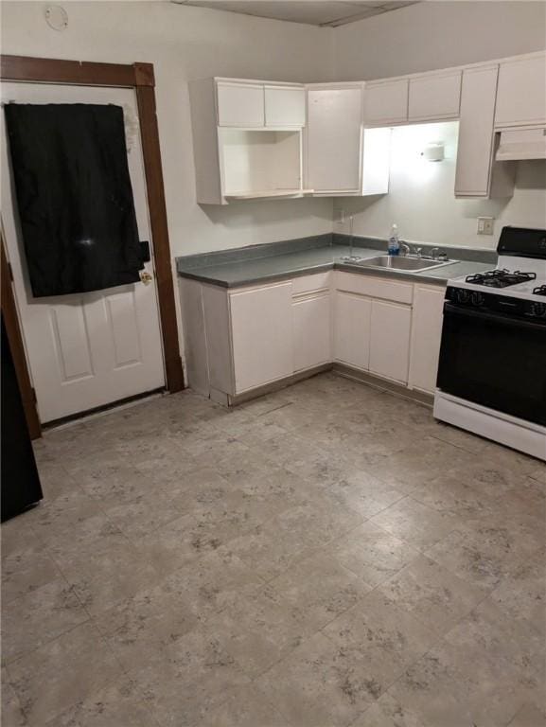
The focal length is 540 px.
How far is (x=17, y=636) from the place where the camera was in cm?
196

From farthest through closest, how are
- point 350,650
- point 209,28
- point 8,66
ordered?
1. point 209,28
2. point 8,66
3. point 350,650

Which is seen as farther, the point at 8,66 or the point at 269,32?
the point at 269,32

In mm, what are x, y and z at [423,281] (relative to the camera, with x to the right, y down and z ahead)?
(946, -515, 3375)

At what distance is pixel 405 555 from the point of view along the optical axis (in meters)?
2.30

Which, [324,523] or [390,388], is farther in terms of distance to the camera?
[390,388]

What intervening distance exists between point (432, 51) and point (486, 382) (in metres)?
2.28

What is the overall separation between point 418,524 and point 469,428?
98 centimetres

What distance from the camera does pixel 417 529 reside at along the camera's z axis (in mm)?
2455

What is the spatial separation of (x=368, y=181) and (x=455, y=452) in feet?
6.89

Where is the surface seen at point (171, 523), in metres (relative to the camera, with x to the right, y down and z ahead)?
(-0.48, 0.76, 2.55)

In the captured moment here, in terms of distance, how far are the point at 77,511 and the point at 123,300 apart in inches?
59.3

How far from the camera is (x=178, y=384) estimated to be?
4.04m

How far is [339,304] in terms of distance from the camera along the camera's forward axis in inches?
158

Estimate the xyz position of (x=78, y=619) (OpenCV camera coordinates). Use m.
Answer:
(-0.74, 0.97, 2.03)

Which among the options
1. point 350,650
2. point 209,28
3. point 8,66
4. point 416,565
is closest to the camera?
point 350,650

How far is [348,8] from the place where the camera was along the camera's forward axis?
12.1 ft

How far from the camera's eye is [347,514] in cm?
258

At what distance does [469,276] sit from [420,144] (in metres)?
1.22

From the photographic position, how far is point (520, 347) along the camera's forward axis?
2.87 metres

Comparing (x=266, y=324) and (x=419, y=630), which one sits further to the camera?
(x=266, y=324)

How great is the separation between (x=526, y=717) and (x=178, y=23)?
395 cm

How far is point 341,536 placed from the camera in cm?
243
